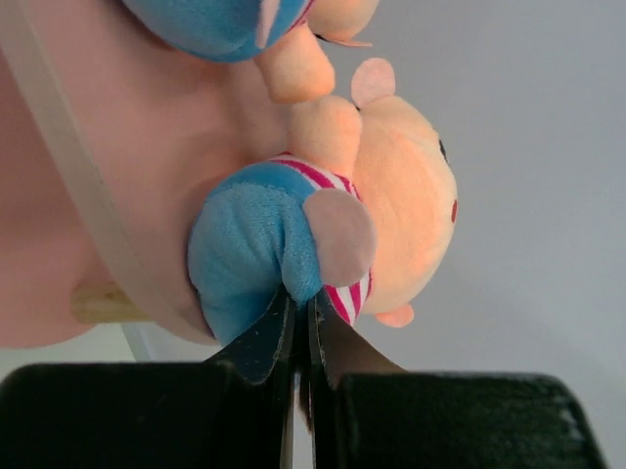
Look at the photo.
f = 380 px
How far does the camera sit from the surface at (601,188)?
322 millimetres
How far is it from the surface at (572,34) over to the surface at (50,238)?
422 millimetres
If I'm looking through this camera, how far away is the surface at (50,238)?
262 millimetres
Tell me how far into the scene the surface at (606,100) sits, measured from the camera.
305 millimetres
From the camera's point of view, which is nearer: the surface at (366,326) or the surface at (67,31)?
the surface at (67,31)
